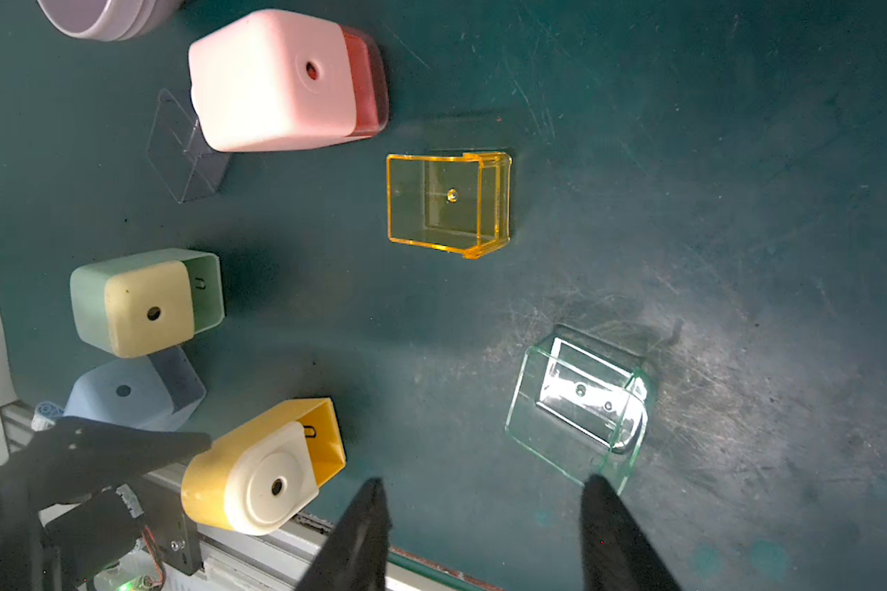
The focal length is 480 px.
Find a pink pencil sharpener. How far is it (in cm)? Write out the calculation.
Position in the image: (287, 72)
Opposite edges: (191, 85), (383, 73)
Size in pixels = sqrt((383 - 191)^2 + (85 - 73)^2) = 192 px
Actual size ≈ 9.6 cm
Distance from the camera = focal length * actual size / size in pixels = 480 * 9.6 / 192 = 24.0 cm
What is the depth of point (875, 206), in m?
0.184
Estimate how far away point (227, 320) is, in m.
0.385
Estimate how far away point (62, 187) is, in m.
0.482
